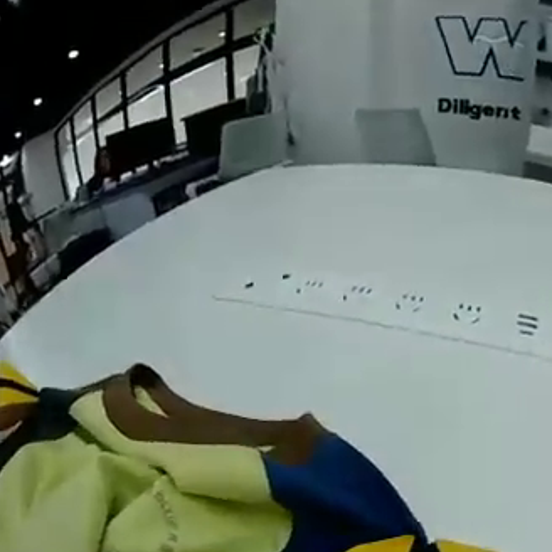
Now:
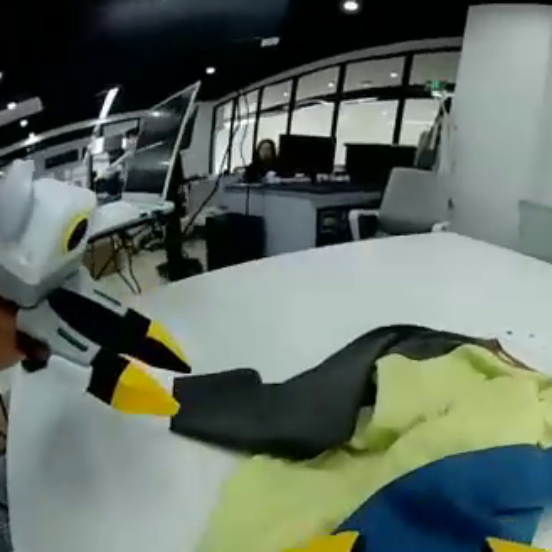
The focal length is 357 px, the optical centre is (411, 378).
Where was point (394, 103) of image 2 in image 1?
[222, 61]
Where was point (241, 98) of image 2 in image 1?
[76, 115]
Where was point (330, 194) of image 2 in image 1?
[163, 177]
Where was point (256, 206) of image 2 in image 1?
[100, 219]
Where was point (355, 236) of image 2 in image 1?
hidden
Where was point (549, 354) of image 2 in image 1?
[307, 297]
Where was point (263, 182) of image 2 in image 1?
[101, 192]
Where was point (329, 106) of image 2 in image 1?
[162, 89]
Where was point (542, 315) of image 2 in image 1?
[329, 232]
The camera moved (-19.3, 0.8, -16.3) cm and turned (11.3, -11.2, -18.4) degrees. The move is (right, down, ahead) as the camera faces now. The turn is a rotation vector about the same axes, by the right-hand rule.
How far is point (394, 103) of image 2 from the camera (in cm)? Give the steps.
Same point in image 1: (222, 61)
Lens distortion: too large to triangulate
Depth ≈ 298.9 cm
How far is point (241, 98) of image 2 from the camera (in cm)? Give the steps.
Same point in image 1: (76, 115)
Lens distortion: too large to triangulate
Depth ≈ 410.9 cm
